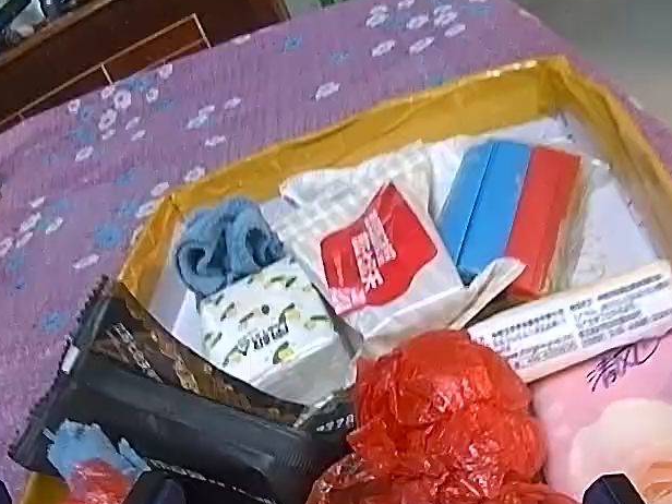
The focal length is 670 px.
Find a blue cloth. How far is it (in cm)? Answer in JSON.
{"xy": [222, 236], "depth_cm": 29.3}
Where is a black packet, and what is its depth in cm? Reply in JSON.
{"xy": [171, 410], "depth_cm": 18.1}
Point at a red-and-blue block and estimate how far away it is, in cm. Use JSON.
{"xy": [523, 203], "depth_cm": 24.8}
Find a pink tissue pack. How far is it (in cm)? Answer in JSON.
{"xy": [652, 434], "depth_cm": 15.7}
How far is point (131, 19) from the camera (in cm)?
114.0
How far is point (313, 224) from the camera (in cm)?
28.9
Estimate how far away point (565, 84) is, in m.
0.287
